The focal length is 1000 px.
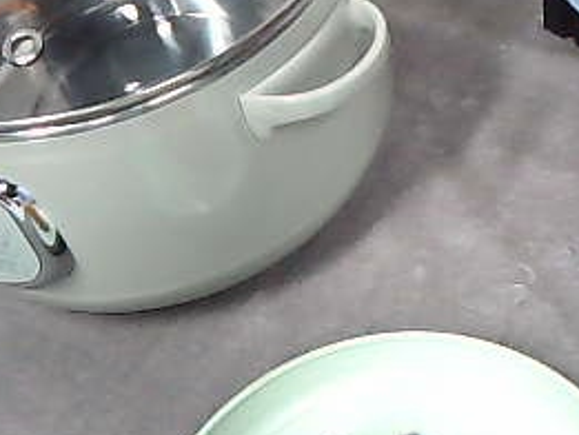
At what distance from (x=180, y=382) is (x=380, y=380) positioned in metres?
0.10

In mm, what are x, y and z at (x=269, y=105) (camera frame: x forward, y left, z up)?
(400, 8, 44)

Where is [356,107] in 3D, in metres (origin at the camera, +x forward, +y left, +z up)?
(0.422, -0.028, 0.046)

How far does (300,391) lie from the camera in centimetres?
42.8

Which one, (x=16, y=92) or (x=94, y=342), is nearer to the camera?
(x=94, y=342)

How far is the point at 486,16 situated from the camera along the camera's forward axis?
58.7cm

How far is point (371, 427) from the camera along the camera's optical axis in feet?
1.38

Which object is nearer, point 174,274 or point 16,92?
point 174,274

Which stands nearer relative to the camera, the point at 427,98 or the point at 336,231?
the point at 336,231

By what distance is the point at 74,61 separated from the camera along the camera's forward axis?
0.56 meters

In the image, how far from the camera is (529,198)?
492mm

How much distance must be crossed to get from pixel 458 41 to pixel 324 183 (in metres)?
0.17

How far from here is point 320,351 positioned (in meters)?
0.43

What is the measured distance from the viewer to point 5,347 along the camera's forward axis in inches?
19.82

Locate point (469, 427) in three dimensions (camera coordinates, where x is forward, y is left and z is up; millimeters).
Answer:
(409, -74, -87)

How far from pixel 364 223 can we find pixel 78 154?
164 mm

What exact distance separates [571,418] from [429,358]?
0.07 m

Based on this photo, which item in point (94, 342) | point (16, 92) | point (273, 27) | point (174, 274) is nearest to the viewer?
point (273, 27)

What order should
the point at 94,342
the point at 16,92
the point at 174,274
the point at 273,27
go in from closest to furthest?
the point at 273,27 → the point at 174,274 → the point at 94,342 → the point at 16,92

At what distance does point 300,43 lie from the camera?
0.41 m

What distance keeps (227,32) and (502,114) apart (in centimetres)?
15.8

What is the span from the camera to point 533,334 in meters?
0.44

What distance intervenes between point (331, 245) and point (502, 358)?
0.12 meters
